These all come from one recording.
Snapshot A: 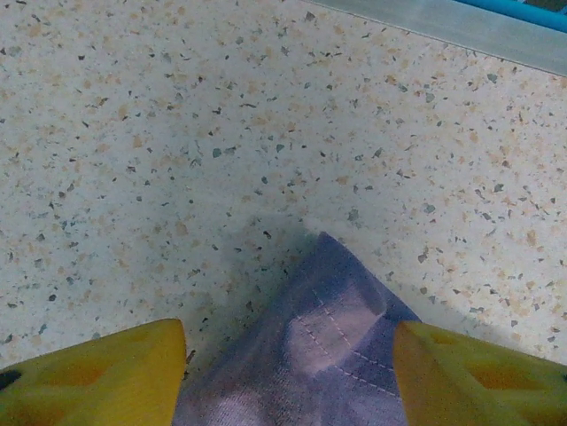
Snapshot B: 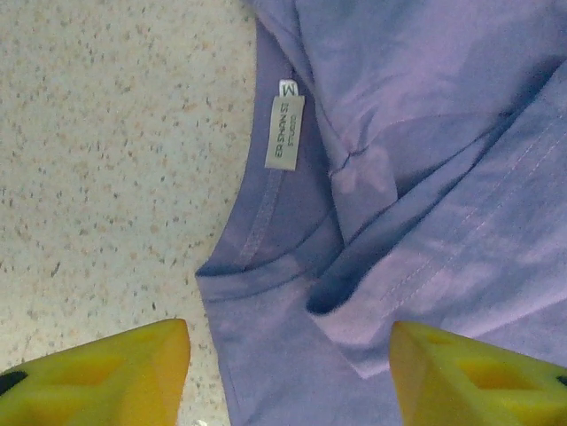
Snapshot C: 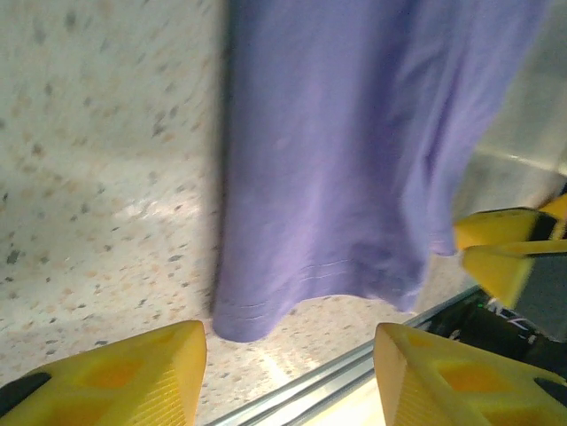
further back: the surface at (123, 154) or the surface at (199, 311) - The surface at (199, 311).
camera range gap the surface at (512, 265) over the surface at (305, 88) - 8.5 centimeters.
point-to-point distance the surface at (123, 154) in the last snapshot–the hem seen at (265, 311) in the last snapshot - 8.0 centimeters.
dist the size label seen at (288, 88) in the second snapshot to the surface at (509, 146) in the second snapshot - 11.3 centimeters.
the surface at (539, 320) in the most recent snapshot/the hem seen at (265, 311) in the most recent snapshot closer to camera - The hem seen at (265, 311) in the most recent snapshot.
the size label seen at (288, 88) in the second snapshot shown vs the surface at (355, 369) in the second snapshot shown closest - The surface at (355, 369) in the second snapshot shown.
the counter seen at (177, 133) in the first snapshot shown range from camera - 12.1 centimeters.
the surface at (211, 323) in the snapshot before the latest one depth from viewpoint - 17.1 centimeters.
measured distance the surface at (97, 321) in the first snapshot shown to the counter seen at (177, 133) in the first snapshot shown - 6.9 centimeters.
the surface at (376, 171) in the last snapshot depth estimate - 15.1 centimeters.
